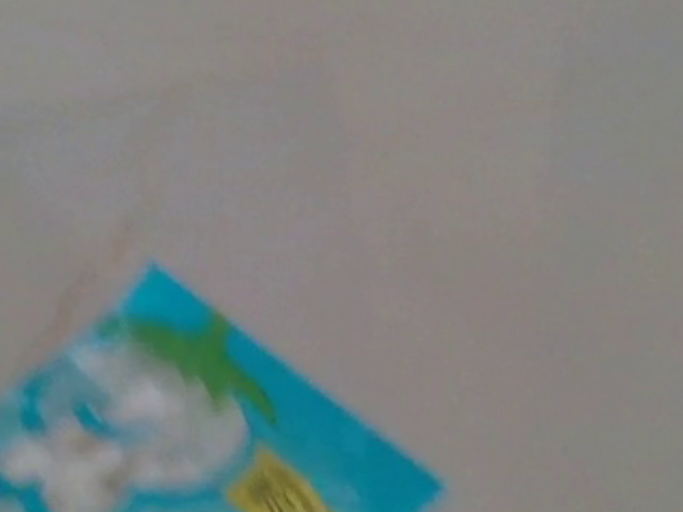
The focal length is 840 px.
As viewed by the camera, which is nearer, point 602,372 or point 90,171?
point 602,372

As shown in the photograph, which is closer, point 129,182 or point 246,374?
point 246,374

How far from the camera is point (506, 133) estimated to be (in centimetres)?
24.3

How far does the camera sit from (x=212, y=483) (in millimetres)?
155

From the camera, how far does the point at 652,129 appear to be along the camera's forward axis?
23.6 centimetres

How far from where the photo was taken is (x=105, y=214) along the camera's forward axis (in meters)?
0.24

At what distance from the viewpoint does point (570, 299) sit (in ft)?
0.65

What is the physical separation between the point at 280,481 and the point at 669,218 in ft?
0.39

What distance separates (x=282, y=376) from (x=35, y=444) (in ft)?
0.18

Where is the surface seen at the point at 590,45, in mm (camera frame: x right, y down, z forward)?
(73, -62, 266)

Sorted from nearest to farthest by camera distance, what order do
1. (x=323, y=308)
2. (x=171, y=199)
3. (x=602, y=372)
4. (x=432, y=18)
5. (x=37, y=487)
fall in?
(x=37, y=487), (x=602, y=372), (x=323, y=308), (x=171, y=199), (x=432, y=18)

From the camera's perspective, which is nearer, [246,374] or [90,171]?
[246,374]

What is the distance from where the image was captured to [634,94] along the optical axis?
247mm

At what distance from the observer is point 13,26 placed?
0.33m

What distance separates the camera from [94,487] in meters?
0.16

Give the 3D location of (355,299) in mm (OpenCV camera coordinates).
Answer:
(3, 11, 206)

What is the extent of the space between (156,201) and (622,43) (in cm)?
14.5

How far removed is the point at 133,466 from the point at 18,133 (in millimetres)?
159

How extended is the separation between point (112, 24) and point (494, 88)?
149 millimetres

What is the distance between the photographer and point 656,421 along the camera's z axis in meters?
0.17

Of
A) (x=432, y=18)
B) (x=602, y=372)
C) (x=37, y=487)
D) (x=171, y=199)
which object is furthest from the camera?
(x=432, y=18)

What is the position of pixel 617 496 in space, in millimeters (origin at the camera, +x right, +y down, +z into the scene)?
(53, 46, 162)

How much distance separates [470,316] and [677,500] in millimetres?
60
